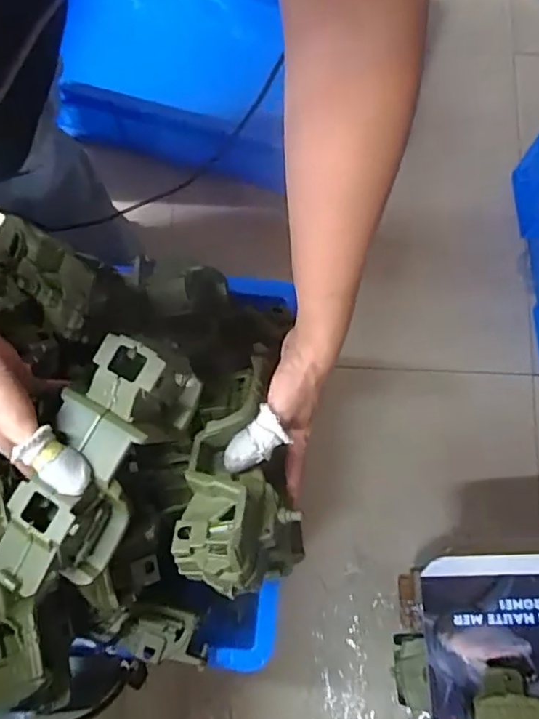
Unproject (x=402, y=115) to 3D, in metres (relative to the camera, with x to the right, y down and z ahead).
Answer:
(0.075, -0.139, 0.342)

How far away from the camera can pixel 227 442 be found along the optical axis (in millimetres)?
428

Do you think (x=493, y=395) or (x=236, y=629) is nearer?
(x=236, y=629)

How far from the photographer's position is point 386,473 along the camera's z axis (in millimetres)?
920

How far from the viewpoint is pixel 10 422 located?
361 millimetres

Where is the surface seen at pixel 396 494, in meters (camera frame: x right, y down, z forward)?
(0.196, 0.212, 0.906)

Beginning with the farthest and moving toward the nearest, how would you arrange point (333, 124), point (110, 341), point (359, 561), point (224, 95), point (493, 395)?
point (224, 95), point (493, 395), point (359, 561), point (110, 341), point (333, 124)

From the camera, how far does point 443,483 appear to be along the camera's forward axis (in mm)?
907

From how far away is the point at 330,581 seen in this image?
0.87 m

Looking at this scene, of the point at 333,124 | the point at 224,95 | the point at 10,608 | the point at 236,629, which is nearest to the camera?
the point at 333,124

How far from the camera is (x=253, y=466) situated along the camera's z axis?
1.366ft

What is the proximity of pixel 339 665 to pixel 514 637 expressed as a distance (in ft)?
0.93

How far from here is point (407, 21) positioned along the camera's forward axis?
0.31m

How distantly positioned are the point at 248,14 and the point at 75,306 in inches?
33.35

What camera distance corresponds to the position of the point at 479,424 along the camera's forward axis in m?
0.95

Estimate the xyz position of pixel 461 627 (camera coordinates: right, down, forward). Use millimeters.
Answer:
(215, 302, 652)

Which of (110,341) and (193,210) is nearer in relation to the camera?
(110,341)

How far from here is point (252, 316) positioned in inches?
22.88

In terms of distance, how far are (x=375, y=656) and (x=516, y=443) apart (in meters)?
0.39

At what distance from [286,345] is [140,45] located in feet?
3.20

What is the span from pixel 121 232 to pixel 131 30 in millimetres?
549

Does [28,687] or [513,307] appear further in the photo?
[513,307]

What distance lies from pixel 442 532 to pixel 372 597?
145 millimetres
